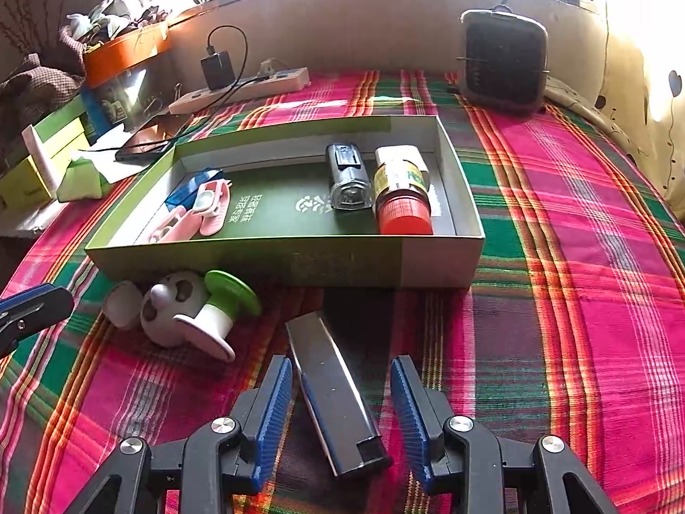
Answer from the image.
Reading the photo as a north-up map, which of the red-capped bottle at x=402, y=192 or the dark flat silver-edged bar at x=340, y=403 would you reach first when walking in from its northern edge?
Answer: the red-capped bottle
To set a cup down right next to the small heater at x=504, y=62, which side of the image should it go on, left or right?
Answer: right
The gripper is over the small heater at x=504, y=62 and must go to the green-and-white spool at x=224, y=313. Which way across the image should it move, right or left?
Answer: left
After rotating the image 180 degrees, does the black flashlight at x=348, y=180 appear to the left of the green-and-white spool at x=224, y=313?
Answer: yes
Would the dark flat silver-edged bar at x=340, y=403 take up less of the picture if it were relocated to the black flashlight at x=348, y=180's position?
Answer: yes
